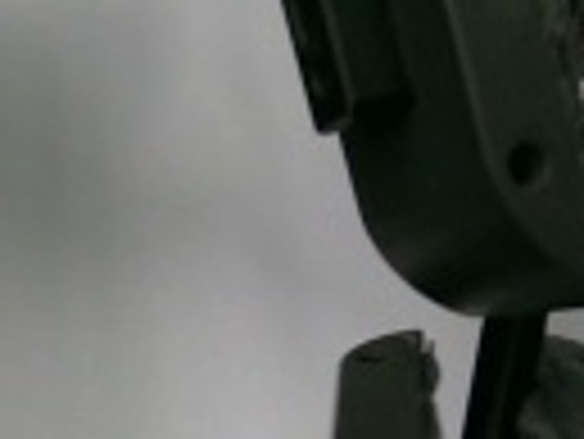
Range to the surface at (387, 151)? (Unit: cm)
Close to 8 centimetres.
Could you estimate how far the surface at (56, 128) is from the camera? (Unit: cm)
Estimated at 31 centimetres.
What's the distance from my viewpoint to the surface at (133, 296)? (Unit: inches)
Roughly 10 inches.
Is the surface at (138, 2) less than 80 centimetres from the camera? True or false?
True.
